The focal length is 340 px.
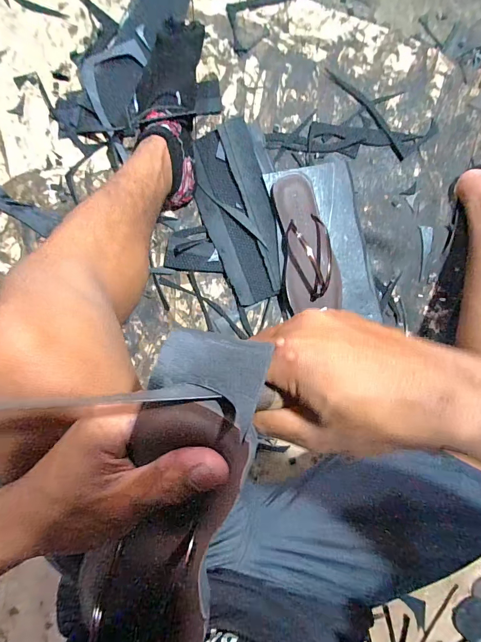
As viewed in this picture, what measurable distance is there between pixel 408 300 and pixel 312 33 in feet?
1.532

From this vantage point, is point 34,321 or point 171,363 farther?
point 34,321

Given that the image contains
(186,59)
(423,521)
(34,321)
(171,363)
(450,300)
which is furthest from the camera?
(450,300)

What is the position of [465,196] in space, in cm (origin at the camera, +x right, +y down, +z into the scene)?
(35.4, -19.6, 53.4)

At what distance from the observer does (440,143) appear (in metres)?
0.563

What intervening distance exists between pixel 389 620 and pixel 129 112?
0.926 m

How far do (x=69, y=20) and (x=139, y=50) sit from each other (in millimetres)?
123

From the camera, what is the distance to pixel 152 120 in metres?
0.459

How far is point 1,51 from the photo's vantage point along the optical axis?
1.709ft

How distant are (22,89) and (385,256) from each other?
635 mm

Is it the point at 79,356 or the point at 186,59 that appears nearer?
the point at 79,356

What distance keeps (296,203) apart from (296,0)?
13.56 inches

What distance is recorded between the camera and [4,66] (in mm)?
522

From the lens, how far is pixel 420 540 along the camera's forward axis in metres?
0.385

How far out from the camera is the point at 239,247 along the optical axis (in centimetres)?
54.3

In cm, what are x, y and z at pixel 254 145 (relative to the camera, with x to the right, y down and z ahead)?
(2.2, -27.7, 53.5)

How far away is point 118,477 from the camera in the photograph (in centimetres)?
17.9

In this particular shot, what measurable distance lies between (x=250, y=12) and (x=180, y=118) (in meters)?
0.254

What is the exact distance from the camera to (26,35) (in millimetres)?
524

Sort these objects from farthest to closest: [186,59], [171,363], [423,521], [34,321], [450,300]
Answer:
[450,300]
[186,59]
[423,521]
[34,321]
[171,363]

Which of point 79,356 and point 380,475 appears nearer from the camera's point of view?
point 79,356

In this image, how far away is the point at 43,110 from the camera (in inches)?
20.91

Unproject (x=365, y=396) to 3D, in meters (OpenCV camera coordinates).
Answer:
(0.061, 0.037, 0.165)
